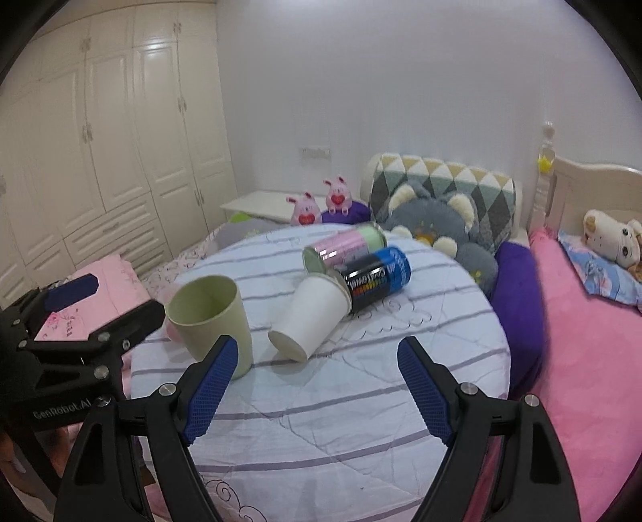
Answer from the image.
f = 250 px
longest extent of the white paper cup @ 319,303:
102mm.
true width of the white paper cup @ 319,303:
56mm.
true width of the black-and-blue can:
61mm.
less depth (the black-and-blue can vs the pale green cup @ 206,308):
The pale green cup.
distance the pale green cup @ 206,308 to the black-and-blue can @ 382,272:
220mm.
